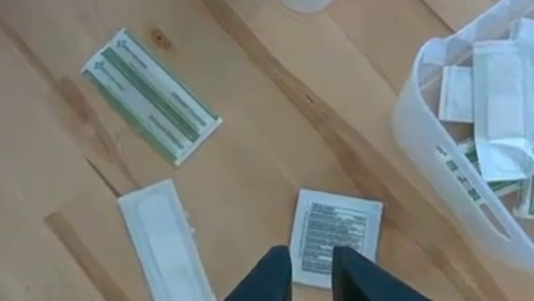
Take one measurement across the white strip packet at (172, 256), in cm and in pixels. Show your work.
True size ≈ 3.5 cm
Endpoints: (141, 268), (196, 248)
Size in pixels = √((196 − 141)² + (268 − 248)²) = 59 px
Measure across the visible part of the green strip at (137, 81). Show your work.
True size ≈ 8.3 cm
Endpoints: (104, 49), (196, 138)
Size in pixels = √((196 − 104)² + (138 − 49)²) = 128 px
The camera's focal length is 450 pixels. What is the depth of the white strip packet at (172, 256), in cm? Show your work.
Distance = focal length × true size / size in pixels = 450 × 3.5 / 59 = 26.7 cm
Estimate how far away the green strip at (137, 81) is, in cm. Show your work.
Distance = focal length × true size / size in pixels = 450 × 8.3 / 128 = 29.2 cm
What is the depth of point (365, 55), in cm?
28.6
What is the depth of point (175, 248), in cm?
27.4
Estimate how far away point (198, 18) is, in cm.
28.8
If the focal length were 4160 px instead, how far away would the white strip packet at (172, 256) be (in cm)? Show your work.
Distance = focal length × true size / size in pixels = 4160 × 3.5 / 59 = 246.8 cm
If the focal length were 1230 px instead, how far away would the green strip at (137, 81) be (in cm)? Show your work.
Distance = focal length × true size / size in pixels = 1230 × 8.3 / 128 = 79.8 cm
